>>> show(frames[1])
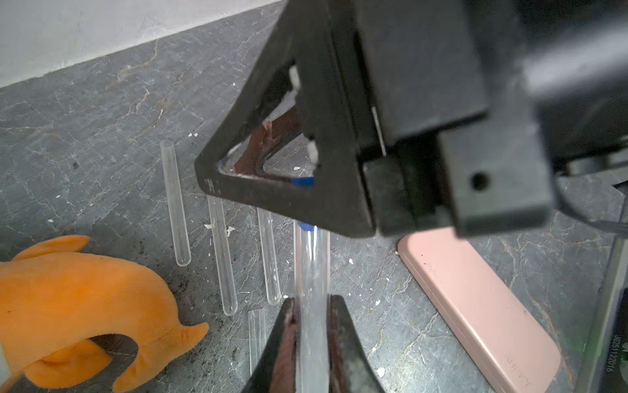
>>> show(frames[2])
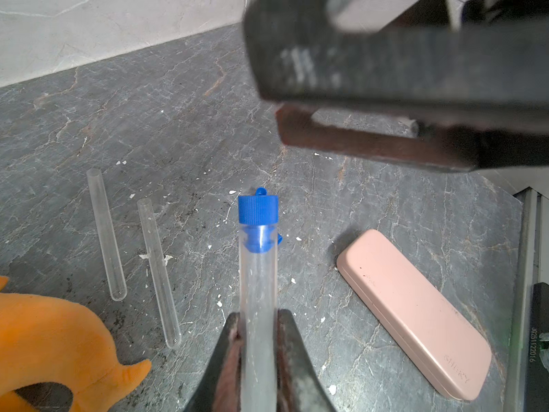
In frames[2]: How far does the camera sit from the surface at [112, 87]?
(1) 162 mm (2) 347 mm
2
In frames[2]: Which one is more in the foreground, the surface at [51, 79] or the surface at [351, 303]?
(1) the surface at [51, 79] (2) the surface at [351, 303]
2
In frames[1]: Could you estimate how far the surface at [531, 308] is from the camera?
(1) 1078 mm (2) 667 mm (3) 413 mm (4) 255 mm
4
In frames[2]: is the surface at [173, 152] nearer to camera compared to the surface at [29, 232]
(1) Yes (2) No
2
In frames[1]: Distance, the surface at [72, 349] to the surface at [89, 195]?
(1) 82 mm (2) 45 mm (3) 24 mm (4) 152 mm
4
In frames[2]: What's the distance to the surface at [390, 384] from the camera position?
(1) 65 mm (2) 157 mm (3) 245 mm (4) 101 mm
3
